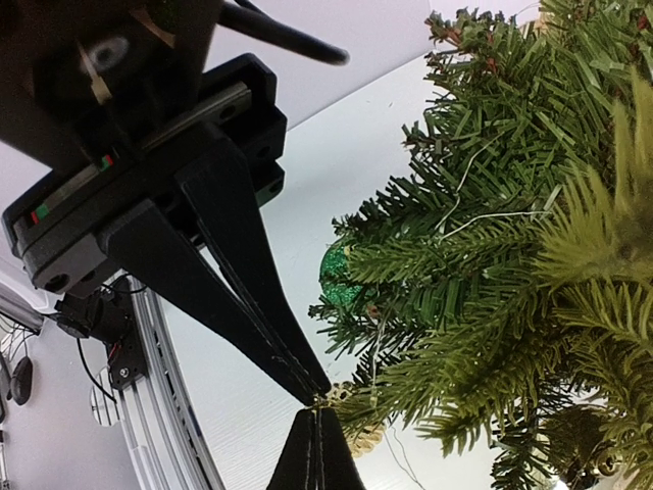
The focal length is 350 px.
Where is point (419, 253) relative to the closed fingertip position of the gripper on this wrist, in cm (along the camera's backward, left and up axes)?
(-1.7, -3.3, 5.0)

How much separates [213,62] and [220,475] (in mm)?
575

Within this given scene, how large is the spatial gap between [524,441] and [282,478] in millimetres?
95

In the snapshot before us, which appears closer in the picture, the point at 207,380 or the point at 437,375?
the point at 437,375

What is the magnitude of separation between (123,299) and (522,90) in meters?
0.592

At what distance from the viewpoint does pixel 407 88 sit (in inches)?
23.46

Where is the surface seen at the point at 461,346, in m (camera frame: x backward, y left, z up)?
(-0.086, -0.038, -0.027)

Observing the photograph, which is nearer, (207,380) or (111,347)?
(207,380)

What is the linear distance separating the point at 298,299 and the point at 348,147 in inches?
10.50

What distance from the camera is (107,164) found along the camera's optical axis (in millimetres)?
85

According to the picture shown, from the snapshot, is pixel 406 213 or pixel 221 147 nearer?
pixel 221 147

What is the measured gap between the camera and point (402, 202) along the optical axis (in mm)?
122

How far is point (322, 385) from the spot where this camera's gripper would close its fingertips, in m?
0.013

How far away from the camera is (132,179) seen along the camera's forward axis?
85 mm

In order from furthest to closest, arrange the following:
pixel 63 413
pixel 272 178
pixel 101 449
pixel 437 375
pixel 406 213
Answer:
1. pixel 63 413
2. pixel 101 449
3. pixel 272 178
4. pixel 406 213
5. pixel 437 375

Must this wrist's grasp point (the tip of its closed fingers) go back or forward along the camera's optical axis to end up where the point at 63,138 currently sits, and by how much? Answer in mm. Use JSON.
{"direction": "back", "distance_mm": 49}

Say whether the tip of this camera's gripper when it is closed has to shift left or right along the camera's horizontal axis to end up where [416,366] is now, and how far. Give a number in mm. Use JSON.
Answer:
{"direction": "right", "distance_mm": 28}

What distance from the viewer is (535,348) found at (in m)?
0.079

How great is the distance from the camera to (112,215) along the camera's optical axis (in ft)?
0.271

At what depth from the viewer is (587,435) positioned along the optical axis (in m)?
0.090

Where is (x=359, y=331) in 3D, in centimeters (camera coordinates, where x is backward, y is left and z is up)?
(-19.6, -2.3, -4.9)

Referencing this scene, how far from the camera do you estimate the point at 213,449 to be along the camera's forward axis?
36.9 centimetres

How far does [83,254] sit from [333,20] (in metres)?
0.589

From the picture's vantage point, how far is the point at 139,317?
19.59 inches

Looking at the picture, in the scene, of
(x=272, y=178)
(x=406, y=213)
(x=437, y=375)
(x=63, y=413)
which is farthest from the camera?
(x=63, y=413)

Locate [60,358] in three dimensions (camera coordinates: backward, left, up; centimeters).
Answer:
(-52.1, 49.2, -21.4)

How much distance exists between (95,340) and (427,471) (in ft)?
1.809
